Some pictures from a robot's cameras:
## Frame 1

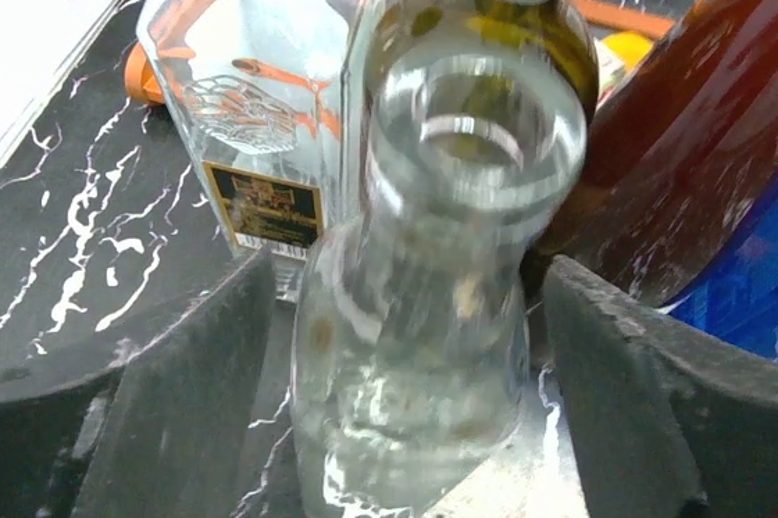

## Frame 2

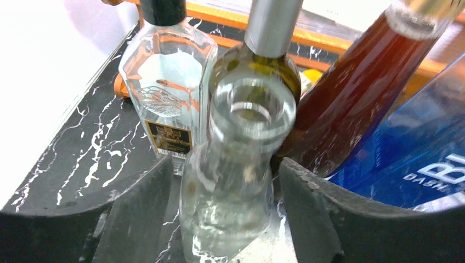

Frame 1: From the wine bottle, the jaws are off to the left as seen in the photo.
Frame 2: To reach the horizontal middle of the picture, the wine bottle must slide left.
